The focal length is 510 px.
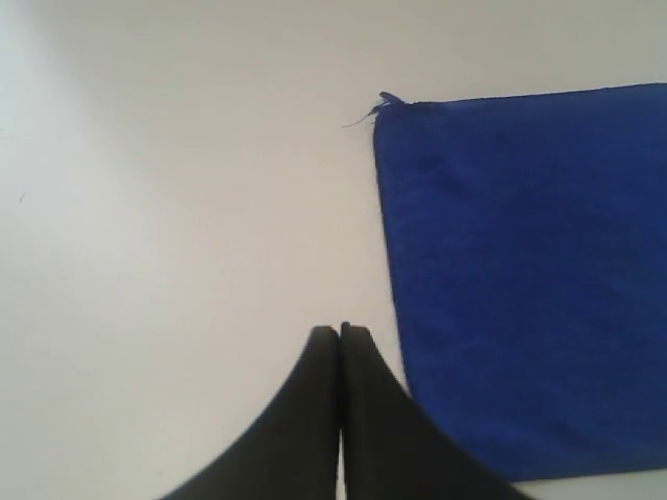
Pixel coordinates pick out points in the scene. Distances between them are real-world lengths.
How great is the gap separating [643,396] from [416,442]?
29.4 centimetres

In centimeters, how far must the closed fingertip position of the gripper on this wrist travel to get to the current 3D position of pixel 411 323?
22.4

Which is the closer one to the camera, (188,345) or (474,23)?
(188,345)

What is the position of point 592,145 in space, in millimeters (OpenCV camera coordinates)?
(200, -63, 398)

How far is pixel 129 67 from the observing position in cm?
51.1

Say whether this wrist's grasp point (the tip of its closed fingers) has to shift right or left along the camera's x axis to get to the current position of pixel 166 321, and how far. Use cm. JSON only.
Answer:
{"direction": "left", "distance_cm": 11.5}

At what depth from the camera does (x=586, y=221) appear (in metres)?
0.367

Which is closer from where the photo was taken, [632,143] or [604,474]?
[604,474]

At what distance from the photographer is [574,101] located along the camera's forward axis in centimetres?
42.5

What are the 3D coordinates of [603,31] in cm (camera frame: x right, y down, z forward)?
(25.4, -18.2, 48.4)

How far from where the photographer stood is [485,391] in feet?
1.015

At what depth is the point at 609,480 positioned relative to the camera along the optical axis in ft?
0.926

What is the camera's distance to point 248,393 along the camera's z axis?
0.320m

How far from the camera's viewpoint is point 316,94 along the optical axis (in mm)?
471

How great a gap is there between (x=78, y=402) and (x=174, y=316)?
76 mm

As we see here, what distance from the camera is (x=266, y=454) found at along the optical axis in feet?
0.225

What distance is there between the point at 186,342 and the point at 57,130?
0.833ft

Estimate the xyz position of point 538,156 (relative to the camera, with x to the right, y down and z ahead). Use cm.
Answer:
(15.9, -5.4, 39.7)

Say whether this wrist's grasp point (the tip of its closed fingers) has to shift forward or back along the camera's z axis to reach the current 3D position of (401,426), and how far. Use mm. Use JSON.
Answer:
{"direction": "back", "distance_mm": 44}

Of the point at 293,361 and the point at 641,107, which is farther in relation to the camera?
the point at 641,107

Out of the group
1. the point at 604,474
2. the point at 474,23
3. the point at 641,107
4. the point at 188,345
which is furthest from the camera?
the point at 474,23

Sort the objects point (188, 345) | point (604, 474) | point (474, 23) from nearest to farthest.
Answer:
point (604, 474)
point (188, 345)
point (474, 23)

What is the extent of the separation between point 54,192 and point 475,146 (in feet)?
1.125

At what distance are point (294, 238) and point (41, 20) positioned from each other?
16.38 inches

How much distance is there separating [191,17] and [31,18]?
7.15 inches

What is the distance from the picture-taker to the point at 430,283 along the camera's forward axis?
13.75 inches

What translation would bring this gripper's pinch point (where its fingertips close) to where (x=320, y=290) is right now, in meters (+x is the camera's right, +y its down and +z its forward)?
(-0.010, 0.012, 0.237)
